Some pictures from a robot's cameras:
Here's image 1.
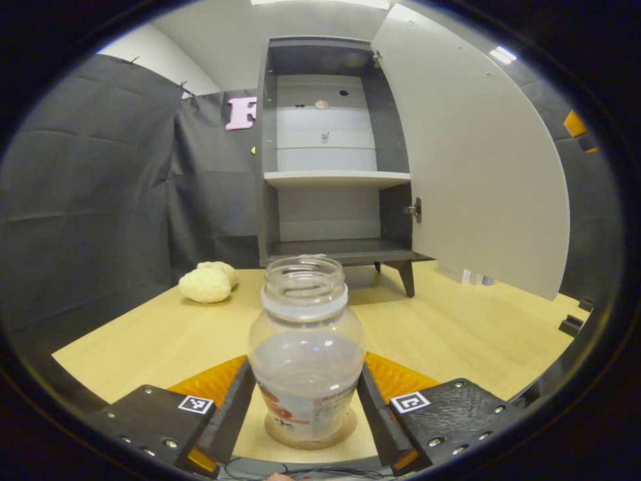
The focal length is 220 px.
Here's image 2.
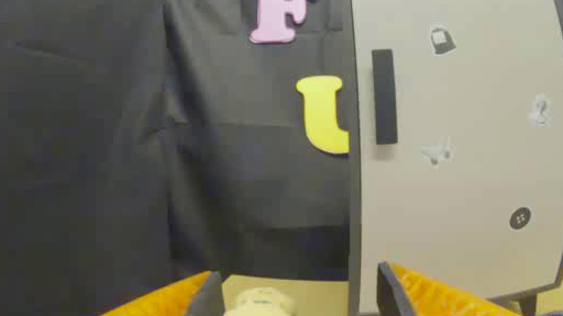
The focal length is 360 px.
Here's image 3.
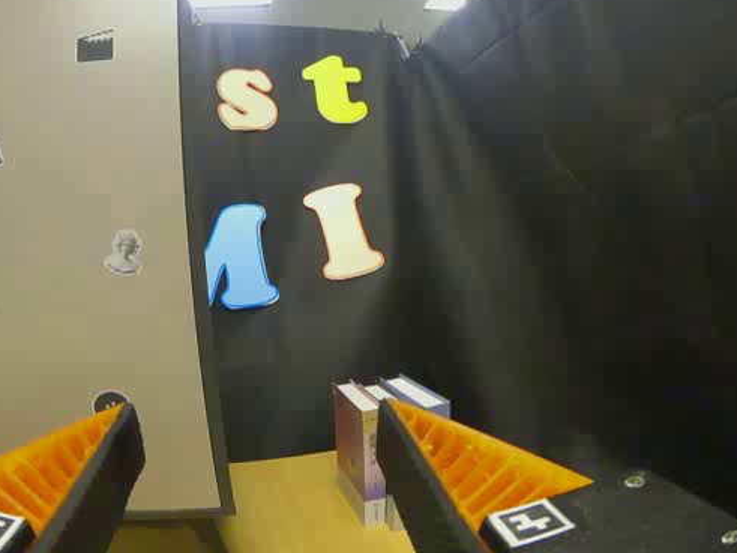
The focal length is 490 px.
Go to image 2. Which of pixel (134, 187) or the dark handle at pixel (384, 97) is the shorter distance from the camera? The dark handle at pixel (384, 97)
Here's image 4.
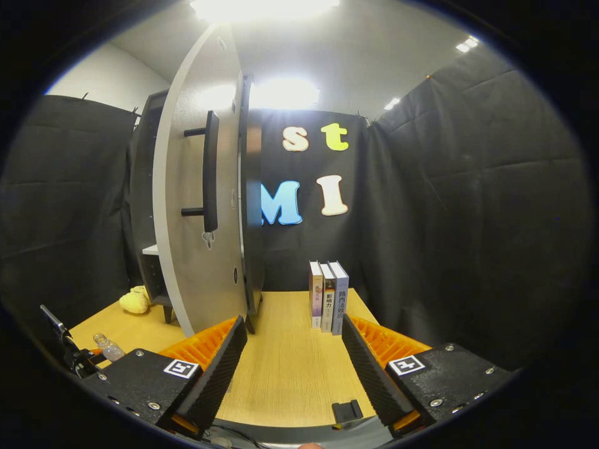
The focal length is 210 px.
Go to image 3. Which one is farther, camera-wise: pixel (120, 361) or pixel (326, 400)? Pixel (326, 400)
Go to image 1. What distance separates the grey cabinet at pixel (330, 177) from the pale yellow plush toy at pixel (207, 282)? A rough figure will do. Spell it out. Forty-five centimetres
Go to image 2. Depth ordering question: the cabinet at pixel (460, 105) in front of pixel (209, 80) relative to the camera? Yes
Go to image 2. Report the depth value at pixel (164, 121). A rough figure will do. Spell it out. One hundred thirty-five centimetres
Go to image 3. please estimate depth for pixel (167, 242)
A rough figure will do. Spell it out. Forty-nine centimetres
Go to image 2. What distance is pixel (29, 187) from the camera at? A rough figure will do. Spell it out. Seventy-nine centimetres
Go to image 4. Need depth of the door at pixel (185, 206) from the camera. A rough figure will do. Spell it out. Seventeen centimetres
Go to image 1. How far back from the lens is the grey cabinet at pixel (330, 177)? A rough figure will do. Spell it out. Forty-eight centimetres
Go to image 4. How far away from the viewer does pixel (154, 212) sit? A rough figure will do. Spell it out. Thirteen centimetres
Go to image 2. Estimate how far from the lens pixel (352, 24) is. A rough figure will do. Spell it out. Fifty-three centimetres
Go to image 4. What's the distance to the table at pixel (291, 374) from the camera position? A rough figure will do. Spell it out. Thirty-seven centimetres
